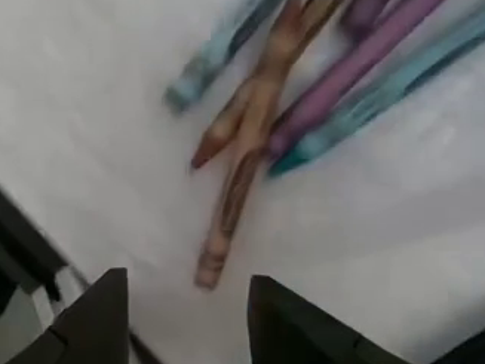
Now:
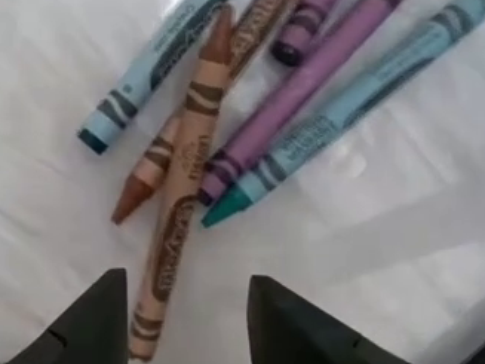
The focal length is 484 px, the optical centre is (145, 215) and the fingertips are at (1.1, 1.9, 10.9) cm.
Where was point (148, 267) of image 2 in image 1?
[217, 209]
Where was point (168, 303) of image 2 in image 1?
[232, 240]
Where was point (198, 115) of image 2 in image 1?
[266, 82]
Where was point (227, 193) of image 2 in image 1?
[292, 148]
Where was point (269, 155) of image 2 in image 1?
[329, 118]
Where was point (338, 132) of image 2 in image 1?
[396, 100]
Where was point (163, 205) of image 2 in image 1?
[234, 157]
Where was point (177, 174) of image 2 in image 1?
[247, 131]
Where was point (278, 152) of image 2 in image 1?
[337, 116]
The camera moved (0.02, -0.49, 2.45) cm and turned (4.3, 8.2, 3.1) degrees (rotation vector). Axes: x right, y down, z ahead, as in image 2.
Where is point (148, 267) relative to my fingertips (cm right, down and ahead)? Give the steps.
In image 1: (217, 209)
Lens distortion: small
With the camera's turn undone = (217, 209) rotated by (-4.3, -8.2, -3.1) degrees = (148, 243)
Shift in y = 243 - 267 = -24 px
Pixels from centre = 243 - 215 = 28 px
Depth = (focal length * move down - pixels from centre * move ahead) / shift = (484 * (-0.49) - 28 * 2.45) / (-24) = (-237.16 - 68.6) / (-24) = -305.76 / (-24) = 12.7 cm
Right of the camera = (x - centre x) * depth / focal length = (148 - 145) * 12.7 / 484 = 0.1 cm
Down from the camera = (y - centre y) * depth / focal length = (267 - 215) * 12.7 / 484 = 1.4 cm
From the fingertips = (right, down, depth) - fingertips = (0.1, 1.4, 12.7) - (1.1, 1.9, 10.9) = (-1.0, -0.5, 1.8) cm
Between the fingers? no
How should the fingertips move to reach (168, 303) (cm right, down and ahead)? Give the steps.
In image 1: (232, 240)
Lens distortion: small
With the camera's turn undone = (232, 240) rotated by (-4.3, -8.2, -3.1) degrees = (164, 273)
Shift in y = 273 - 303 = -30 px
Pixels from centre = 273 - 215 = 58 px
Depth = (focal length * move down - pixels from centre * move ahead) / shift = (484 * (-0.49) - 58 * 2.45) / (-30) = (-237.16 - 142.1) / (-30) = -379.26 / (-30) = 12.6 cm
Right of the camera = (x - centre x) * depth / focal length = (168 - 145) * 12.6 / 484 = 0.6 cm
Down from the camera = (y - centre y) * depth / focal length = (303 - 215) * 12.6 / 484 = 2.3 cm
From the fingertips = (right, down, depth) - fingertips = (0.6, 2.3, 12.6) - (1.1, 1.9, 10.9) = (-0.5, 0.4, 1.7) cm
Between the fingers? maybe
